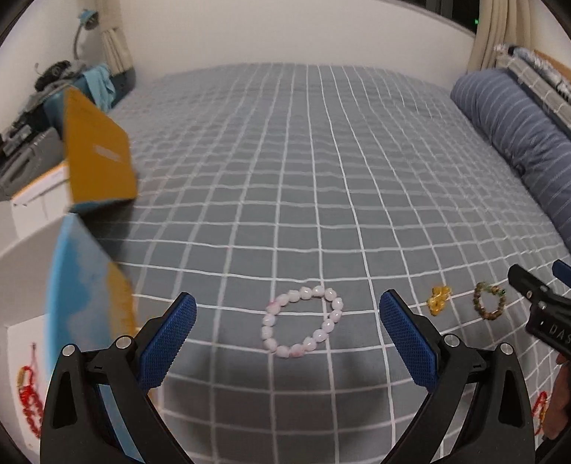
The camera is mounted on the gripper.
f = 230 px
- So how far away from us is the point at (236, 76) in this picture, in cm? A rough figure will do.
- 69cm
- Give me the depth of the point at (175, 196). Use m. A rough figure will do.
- 0.31m
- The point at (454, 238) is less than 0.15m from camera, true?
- No
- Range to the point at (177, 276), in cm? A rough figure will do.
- 22cm
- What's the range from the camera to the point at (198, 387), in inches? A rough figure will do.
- 6in
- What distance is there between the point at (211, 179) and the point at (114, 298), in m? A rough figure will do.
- 0.23m
